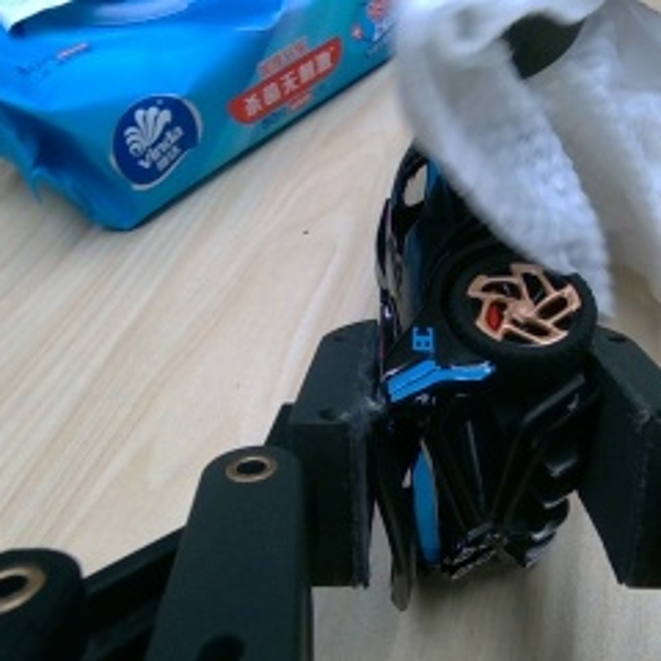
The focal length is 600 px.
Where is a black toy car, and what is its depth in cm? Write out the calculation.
Position in the image: (488, 320)
Edges: (380, 363), (583, 359)
Size in pixels = √((583 − 380)² + (363 − 359)²) = 203 px
True size ≈ 2.8 cm
Distance = focal length × true size ÷ size in pixels = 600 × 2.8 ÷ 203 = 8.3 cm
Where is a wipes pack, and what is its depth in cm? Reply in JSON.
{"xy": [117, 92], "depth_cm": 20.6}
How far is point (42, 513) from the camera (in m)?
0.157
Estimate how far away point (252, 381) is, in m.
0.174
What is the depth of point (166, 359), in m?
0.186
